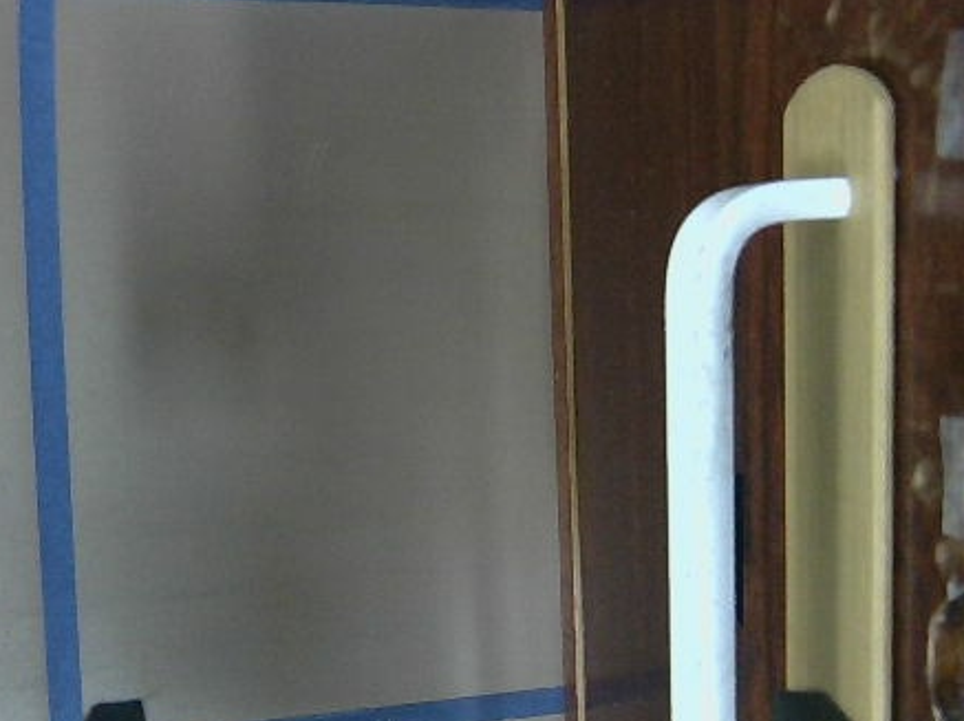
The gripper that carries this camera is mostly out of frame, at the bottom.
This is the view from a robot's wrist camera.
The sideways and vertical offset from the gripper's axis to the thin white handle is 4.9 cm to the right and 7.5 cm up.
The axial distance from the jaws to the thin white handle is 3.6 cm.
